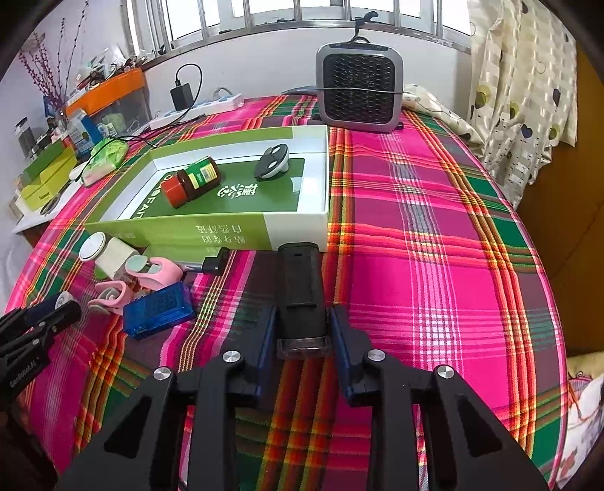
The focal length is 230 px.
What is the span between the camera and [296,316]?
0.366ft

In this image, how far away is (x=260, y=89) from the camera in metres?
0.56

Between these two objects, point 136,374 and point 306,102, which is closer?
point 136,374

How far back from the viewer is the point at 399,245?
0.16 metres

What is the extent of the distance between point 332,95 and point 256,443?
1.169ft

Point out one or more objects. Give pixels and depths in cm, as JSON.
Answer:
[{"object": "green box", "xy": [242, 230], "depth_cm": 14.7}, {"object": "black cylinder", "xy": [301, 291], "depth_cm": 11.9}]

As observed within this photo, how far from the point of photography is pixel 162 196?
0.734ft

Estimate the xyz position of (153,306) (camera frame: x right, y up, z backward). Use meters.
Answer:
(-0.094, -0.033, -0.124)

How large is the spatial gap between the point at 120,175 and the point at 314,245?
0.39 meters

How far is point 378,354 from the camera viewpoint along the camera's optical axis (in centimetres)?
7.6

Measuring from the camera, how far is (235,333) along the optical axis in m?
0.13

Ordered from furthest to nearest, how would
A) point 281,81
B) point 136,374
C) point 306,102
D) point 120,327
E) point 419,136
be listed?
point 281,81
point 306,102
point 419,136
point 120,327
point 136,374

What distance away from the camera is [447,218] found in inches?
6.69

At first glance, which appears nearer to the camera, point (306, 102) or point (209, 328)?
point (209, 328)

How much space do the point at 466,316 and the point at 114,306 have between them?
23.8 centimetres

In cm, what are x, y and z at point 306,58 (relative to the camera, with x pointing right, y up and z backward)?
(1.8, 54.5, -48.0)

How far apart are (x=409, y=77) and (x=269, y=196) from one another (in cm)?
64.1

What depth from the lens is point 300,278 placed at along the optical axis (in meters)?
0.12
